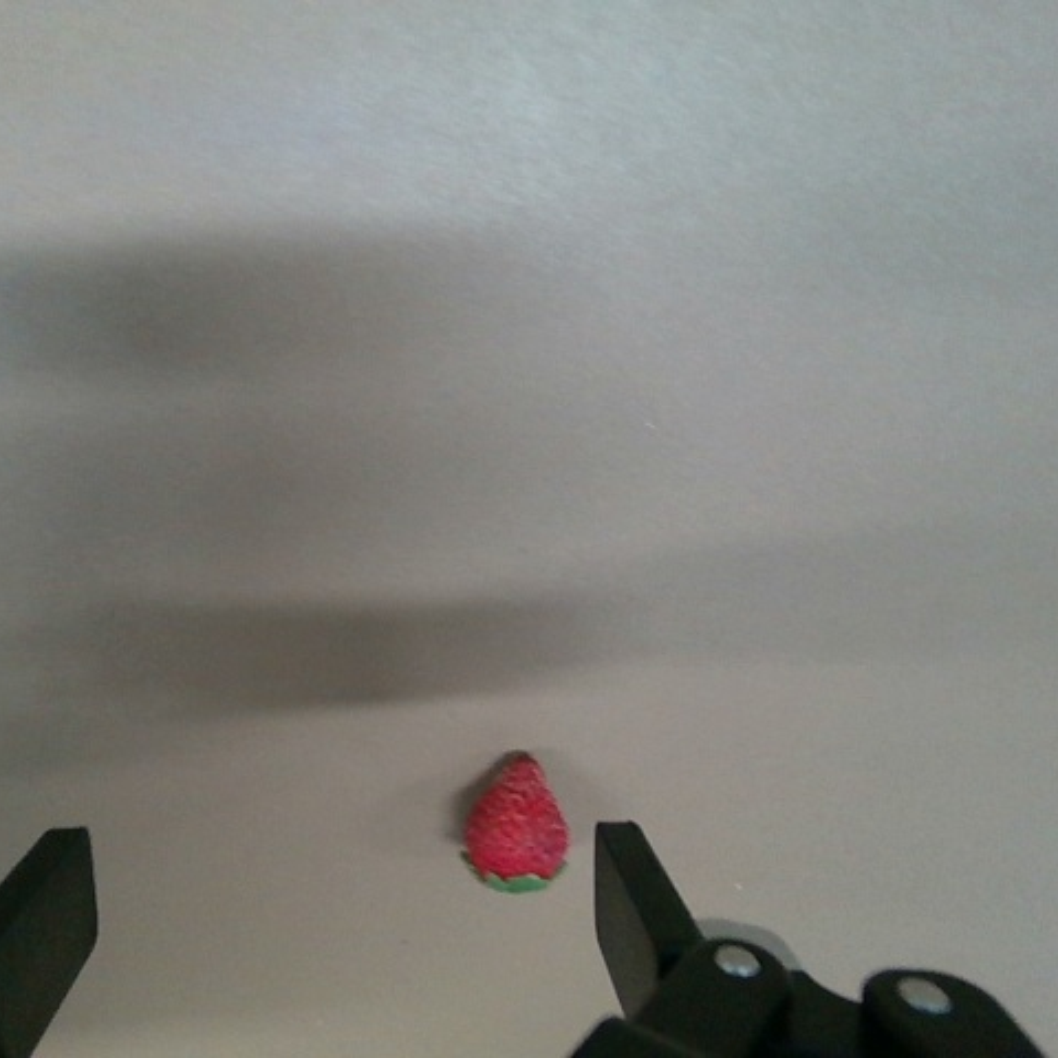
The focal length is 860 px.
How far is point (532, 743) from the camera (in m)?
0.258
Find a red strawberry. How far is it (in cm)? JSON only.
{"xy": [516, 832], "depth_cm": 24.2}
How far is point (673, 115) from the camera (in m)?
0.196
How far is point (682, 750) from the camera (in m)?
0.260
